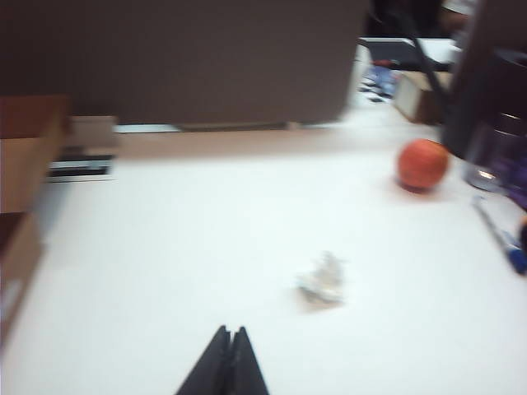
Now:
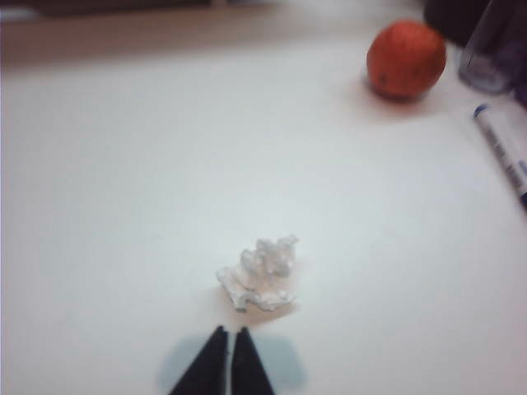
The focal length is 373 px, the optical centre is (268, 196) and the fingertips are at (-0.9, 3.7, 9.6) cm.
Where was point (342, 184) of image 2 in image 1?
[378, 236]
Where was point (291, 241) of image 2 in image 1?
[344, 261]
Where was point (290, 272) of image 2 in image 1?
[341, 282]
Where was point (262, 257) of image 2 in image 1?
[328, 261]
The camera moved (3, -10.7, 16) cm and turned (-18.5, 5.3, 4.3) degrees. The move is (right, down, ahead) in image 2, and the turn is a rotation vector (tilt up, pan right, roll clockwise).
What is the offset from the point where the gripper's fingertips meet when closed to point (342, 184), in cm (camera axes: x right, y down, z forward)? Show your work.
Same point in image 1: (378, 236)
Lens distortion: small
Corrected for the turn = (378, 236) rotated by (18.5, -5.3, -4.3) degrees = (341, 107)
Disparity in y = 107 - 184 = -77 px
Pixels from centre = 107 - 196 = -89 px
Depth = (focal length * move down - pixels from centre * move ahead) / disparity = (373 * (-10.7) - (-89) * 16) / (-77) = (-3991.1 - (-1424)) / (-77) = -2567.1 / (-77) = 33.3 cm
Right of the camera = (x - centre x) * depth / focal length = (342 - 268) * 33.3 / 373 = 6.6 cm
Down from the camera = (y - centre y) * depth / focal length = (184 - 196) * 33.3 / 373 = -1.1 cm
Offset = (right, down, depth) - fingertips = (6.6, -1.1, 33.3) - (-0.9, 3.7, 9.6) = (7.5, -4.8, 23.7) cm
Between the fingers? no
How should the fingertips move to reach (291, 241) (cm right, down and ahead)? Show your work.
Same point in image 1: (344, 261)
Lens distortion: small
Corrected for the turn = (344, 261) rotated by (18.5, -5.3, -4.3) degrees = (308, 135)
Disparity in y = 135 - 241 = -106 px
Pixels from centre = 135 - 196 = -61 px
Depth = (focal length * move down - pixels from centre * move ahead) / disparity = (373 * (-10.7) - (-61) * 16) / (-106) = (-3991.1 - (-976)) / (-106) = -3015.1 / (-106) = 28.4 cm
Right of the camera = (x - centre x) * depth / focal length = (291 - 268) * 28.4 / 373 = 1.8 cm
Down from the camera = (y - centre y) * depth / focal length = (241 - 196) * 28.4 / 373 = 3.4 cm
Offset = (right, down, depth) - fingertips = (1.8, 3.4, 28.4) - (-0.9, 3.7, 9.6) = (2.7, -0.3, 18.8) cm
Between the fingers? no
